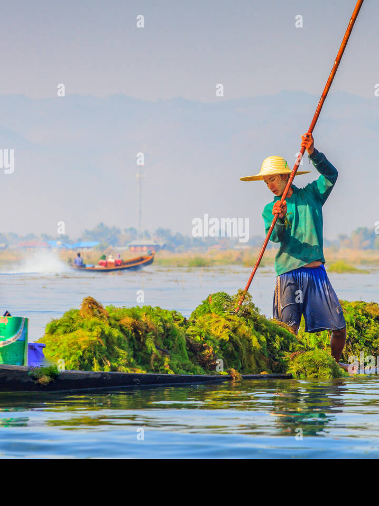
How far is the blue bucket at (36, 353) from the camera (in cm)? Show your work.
Endpoints: (36, 342), (36, 366)
Actual span: about 26.8 cm
Span in pixels = 366 - 342 = 24 px
Focal length: about 820 px
Depth = focal length * actual span / span in pixels = 820 * 26.8 / 24 = 915.7 cm
